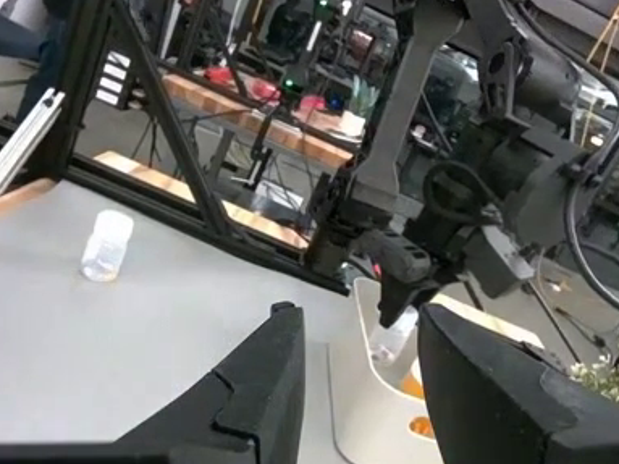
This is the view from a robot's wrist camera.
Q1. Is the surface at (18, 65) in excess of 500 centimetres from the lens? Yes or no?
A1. No

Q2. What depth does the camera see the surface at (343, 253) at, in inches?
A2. Around 26 inches

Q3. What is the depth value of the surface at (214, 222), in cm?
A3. Around 66 centimetres

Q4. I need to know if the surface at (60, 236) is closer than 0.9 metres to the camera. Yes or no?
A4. Yes

